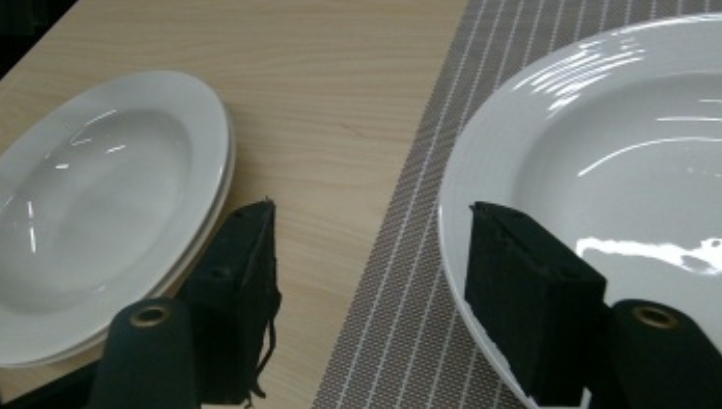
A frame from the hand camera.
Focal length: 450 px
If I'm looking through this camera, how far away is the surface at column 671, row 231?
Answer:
20.7 centimeters
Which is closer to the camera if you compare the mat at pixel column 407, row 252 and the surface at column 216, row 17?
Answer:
The mat at pixel column 407, row 252
